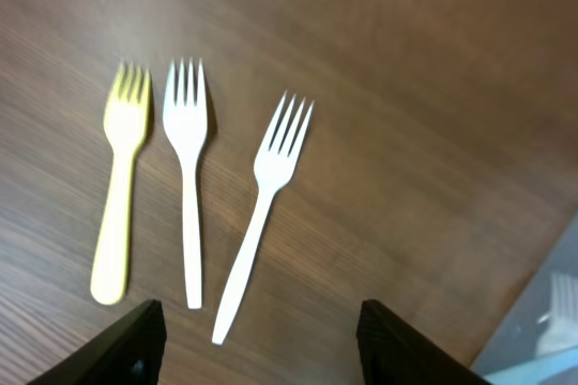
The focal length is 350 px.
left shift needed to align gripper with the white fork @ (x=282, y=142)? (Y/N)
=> N.
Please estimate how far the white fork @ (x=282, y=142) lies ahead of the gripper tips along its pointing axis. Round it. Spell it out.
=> Sixteen centimetres.
